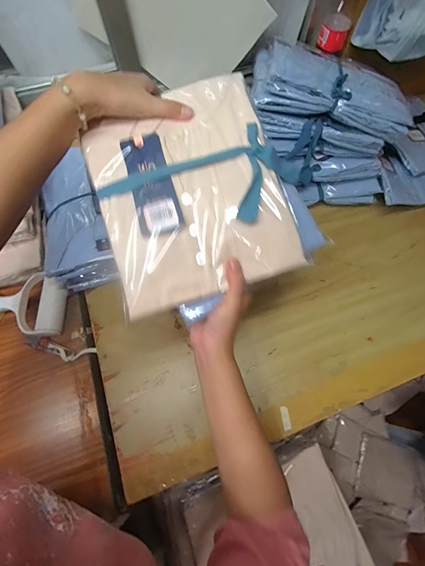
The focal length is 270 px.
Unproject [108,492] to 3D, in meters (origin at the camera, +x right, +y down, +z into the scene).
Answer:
(-0.163, 0.327, 0.433)

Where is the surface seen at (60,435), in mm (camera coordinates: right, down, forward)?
(-247, 247, 450)

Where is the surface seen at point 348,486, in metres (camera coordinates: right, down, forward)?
(0.522, 0.777, 1.037)

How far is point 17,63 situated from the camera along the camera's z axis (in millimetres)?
495

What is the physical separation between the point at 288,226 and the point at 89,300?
392 millimetres

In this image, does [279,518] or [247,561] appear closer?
[247,561]

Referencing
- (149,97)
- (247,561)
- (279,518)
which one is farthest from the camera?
(149,97)

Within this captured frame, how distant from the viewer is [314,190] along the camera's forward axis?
0.564 meters

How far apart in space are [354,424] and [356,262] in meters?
0.897

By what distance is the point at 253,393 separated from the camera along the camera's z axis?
1.499 ft

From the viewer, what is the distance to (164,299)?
0.300 meters

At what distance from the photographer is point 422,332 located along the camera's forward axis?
19.28 inches

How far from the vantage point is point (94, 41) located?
19.49 inches

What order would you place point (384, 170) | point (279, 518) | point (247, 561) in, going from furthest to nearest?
1. point (384, 170)
2. point (279, 518)
3. point (247, 561)

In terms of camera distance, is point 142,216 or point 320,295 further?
point 320,295

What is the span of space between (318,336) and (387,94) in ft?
1.443

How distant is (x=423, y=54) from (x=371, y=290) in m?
0.462

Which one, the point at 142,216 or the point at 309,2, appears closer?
the point at 142,216

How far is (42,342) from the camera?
1.634 feet

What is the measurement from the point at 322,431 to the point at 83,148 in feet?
4.096

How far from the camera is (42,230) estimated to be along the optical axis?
1.686 ft

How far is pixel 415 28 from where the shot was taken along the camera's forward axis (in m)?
0.468

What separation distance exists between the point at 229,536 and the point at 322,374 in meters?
0.275
